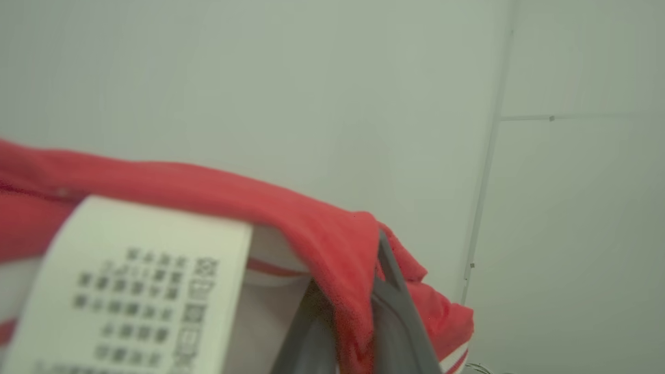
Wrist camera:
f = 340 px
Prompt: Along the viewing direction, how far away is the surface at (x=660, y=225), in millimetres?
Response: About 779 mm.

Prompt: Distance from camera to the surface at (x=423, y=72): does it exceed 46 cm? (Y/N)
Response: Y

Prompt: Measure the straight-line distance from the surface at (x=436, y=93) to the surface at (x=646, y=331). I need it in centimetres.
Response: Roughly 82.1 cm in a straight line.

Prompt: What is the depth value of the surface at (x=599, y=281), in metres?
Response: Close to 0.868 m.

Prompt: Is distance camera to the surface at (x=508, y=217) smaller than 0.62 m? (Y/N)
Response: N

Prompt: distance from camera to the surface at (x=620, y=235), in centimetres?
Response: 84.5 cm.

